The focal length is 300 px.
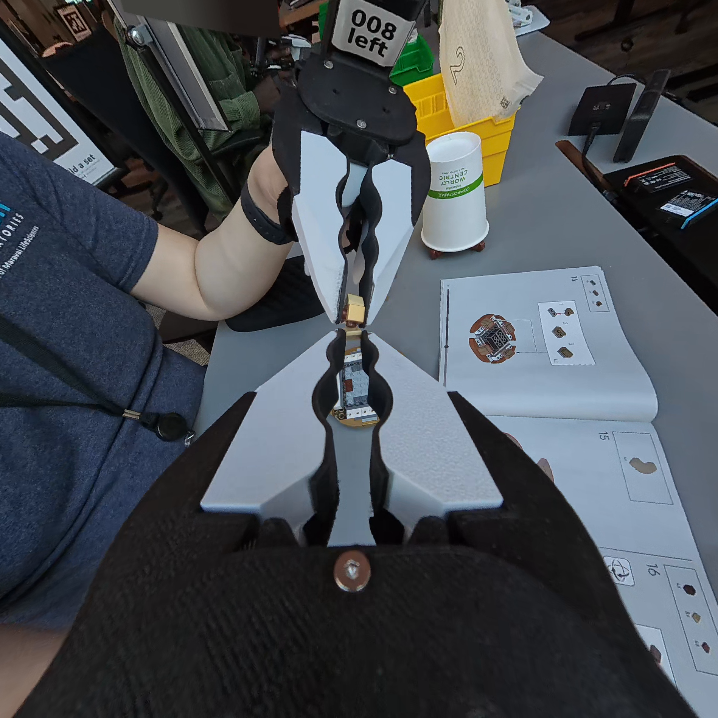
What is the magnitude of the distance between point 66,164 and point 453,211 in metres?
0.862

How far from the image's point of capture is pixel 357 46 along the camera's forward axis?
0.565 ft

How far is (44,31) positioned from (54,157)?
568.0cm

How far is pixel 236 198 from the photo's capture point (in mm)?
800

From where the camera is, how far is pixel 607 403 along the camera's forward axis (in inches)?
10.49

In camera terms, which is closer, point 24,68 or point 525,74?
point 525,74

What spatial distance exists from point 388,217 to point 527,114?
2.092 ft

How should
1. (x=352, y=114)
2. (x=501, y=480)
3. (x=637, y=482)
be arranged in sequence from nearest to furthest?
(x=501, y=480) < (x=352, y=114) < (x=637, y=482)

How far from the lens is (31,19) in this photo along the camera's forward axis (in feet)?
12.717

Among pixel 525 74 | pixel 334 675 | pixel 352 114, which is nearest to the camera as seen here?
pixel 334 675

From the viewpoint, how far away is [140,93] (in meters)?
0.903

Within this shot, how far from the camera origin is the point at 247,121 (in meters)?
0.930

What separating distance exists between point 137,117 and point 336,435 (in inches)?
52.77

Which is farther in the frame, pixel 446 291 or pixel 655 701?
pixel 446 291

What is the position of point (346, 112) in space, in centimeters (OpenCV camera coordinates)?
(-0.7, -13.7, 16.9)

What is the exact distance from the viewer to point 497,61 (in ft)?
1.205

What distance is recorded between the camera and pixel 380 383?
10.1cm

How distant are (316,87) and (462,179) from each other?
0.229 metres

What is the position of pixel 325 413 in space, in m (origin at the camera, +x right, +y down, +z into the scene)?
(-0.012, 0.019, 0.105)

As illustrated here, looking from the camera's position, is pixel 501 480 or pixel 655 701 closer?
pixel 655 701

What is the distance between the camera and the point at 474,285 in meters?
0.390

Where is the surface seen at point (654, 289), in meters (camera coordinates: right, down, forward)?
(0.313, -0.074, 0.325)

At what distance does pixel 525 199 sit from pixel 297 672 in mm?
554
